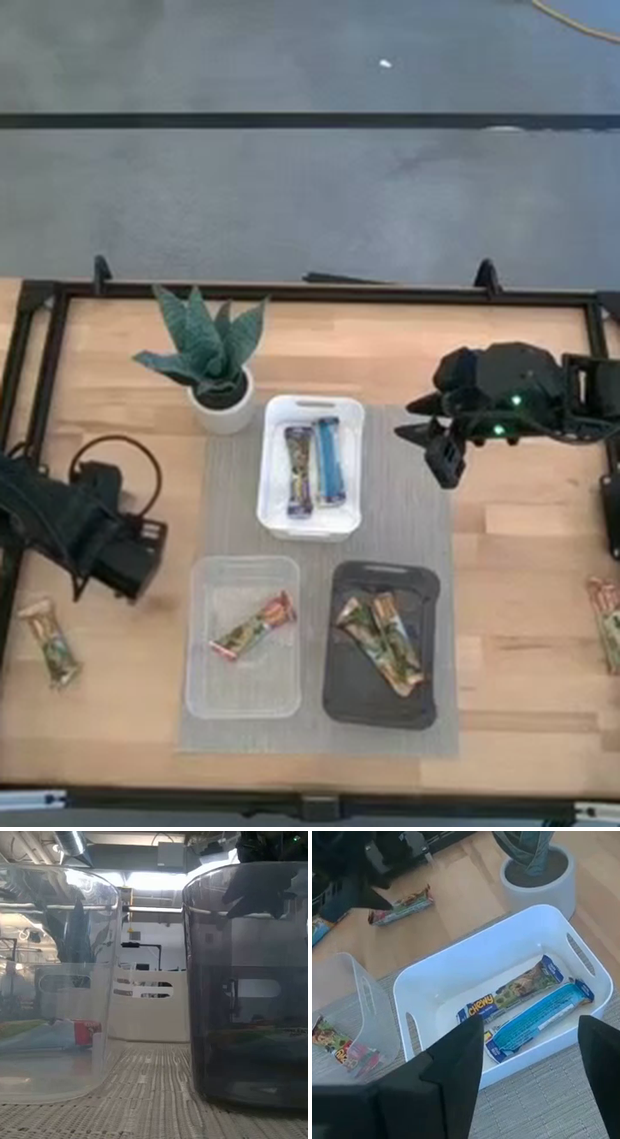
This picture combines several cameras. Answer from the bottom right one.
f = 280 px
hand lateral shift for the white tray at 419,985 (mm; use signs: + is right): -114
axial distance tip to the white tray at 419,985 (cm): 20.3
